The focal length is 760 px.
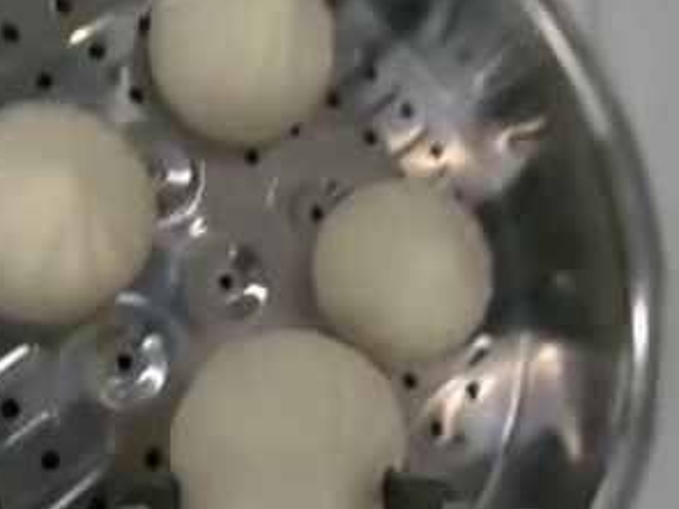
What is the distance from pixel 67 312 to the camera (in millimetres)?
231

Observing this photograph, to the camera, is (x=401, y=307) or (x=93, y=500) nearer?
(x=93, y=500)

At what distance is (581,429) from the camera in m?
0.29

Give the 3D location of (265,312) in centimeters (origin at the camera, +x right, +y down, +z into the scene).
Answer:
(-3.0, 2.3, 29.8)

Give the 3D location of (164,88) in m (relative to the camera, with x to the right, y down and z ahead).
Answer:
(-0.065, -0.061, 0.280)

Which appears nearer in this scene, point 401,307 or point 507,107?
point 401,307

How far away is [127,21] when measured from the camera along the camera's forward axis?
303 mm

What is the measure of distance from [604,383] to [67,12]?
0.818ft

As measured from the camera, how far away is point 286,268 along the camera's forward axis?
0.31 metres

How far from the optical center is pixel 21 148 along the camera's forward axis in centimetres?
22.0

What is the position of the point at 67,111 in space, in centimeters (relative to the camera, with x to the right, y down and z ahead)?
(-8.6, -4.5, 23.7)

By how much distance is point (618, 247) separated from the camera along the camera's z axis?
0.30m

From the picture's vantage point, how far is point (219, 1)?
0.884 ft

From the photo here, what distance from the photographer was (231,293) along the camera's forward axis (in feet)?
0.97

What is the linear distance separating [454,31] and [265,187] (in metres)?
0.10

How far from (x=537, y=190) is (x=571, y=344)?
2.54 inches

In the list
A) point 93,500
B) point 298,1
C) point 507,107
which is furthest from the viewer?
point 507,107

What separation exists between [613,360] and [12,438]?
0.22 m

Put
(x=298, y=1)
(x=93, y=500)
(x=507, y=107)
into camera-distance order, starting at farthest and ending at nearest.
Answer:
(x=507, y=107) > (x=298, y=1) > (x=93, y=500)

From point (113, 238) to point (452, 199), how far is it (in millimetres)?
144

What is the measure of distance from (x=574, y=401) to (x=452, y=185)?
0.10m

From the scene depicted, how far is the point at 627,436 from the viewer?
0.28 m

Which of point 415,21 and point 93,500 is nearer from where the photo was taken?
point 93,500
